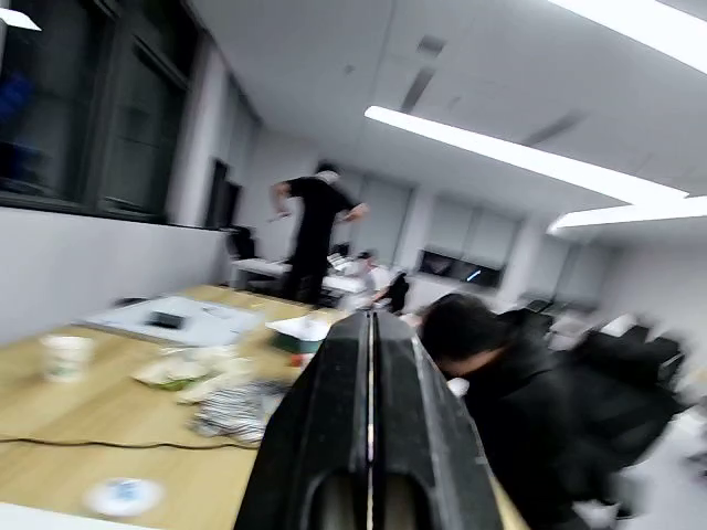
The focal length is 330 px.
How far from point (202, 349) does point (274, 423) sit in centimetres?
96.1

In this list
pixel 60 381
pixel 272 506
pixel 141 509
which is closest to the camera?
pixel 272 506

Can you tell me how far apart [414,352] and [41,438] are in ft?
2.309

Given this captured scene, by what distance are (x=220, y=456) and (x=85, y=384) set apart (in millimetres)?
342

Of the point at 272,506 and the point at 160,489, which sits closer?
the point at 272,506

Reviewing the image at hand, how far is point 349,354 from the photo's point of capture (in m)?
0.072

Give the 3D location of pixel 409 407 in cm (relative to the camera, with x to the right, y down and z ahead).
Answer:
(0.8, 2.1, 6.1)

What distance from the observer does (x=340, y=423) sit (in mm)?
59

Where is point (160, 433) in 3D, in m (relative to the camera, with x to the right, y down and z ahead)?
(-0.352, 0.251, 0.585)

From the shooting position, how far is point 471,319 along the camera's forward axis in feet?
2.866

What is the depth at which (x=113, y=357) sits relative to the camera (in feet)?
2.558

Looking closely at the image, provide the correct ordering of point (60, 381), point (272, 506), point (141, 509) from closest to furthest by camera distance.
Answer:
point (272, 506) → point (141, 509) → point (60, 381)

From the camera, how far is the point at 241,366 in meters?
0.869

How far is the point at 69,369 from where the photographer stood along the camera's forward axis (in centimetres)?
67.9

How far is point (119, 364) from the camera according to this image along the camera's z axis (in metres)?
0.756

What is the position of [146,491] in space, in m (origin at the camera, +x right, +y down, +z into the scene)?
(-0.301, 0.281, 0.465)

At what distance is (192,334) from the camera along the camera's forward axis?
1005mm

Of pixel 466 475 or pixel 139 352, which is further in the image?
pixel 139 352

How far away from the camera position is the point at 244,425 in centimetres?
64.9

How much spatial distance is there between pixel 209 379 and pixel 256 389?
0.111 m

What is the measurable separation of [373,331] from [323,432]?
0.028 meters

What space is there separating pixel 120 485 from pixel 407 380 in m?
0.584
